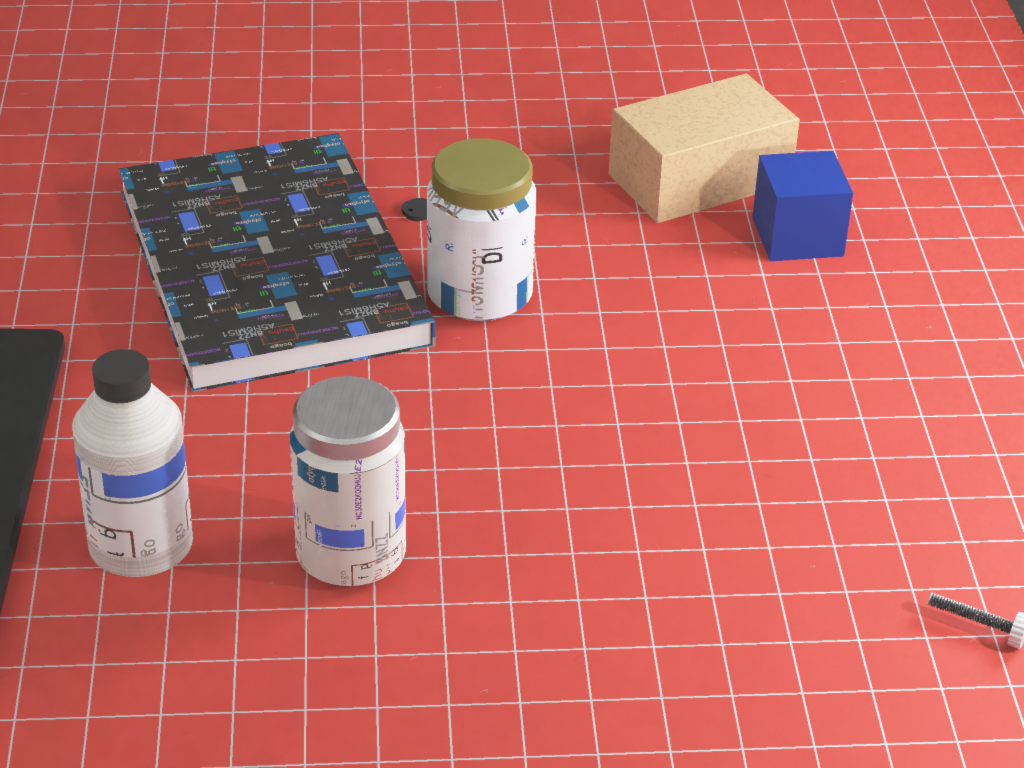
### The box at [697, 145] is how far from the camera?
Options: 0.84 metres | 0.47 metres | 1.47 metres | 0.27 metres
1.47 metres

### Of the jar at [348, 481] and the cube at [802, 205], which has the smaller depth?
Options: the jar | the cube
the jar

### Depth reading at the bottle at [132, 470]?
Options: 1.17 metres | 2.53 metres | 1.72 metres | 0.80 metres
1.17 metres

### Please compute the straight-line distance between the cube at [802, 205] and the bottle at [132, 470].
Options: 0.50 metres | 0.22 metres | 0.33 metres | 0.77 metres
0.50 metres

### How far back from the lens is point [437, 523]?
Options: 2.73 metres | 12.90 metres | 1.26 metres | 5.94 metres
1.26 metres

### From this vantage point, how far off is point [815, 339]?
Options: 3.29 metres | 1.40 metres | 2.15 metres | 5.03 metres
1.40 metres

